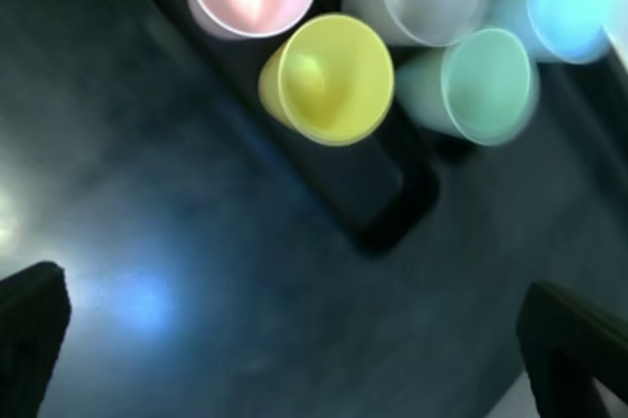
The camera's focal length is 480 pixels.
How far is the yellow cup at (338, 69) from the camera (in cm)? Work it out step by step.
Real size ≈ 8.2 cm
Opposite edges: (298, 131), (367, 27)
Apparent size = √((367 − 298)² + (131 − 27)²) = 125 px
Depth = focal length × real size / apparent size = 480 × 8.2 / 125 = 31.5 cm
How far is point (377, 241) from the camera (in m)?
0.41
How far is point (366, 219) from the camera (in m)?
0.40
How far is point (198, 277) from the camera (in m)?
0.36
